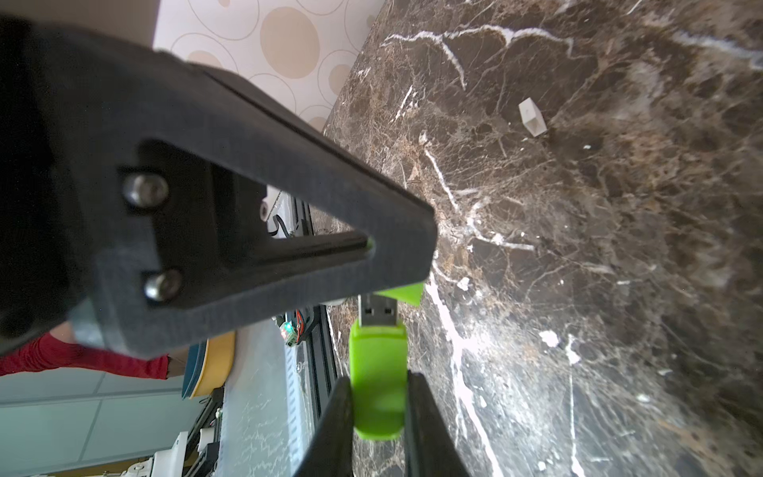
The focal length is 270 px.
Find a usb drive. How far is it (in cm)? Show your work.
Location: (378, 359)
Edges: (349, 367), (407, 367)
Size in pixels = 407 - 349 = 58 px
Actual size ≈ 1.8 cm
Depth = focal length × actual size / size in pixels = 270 × 1.8 / 58 = 8.4 cm
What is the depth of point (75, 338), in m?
0.066
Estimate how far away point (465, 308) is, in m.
0.194
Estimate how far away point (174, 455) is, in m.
0.745
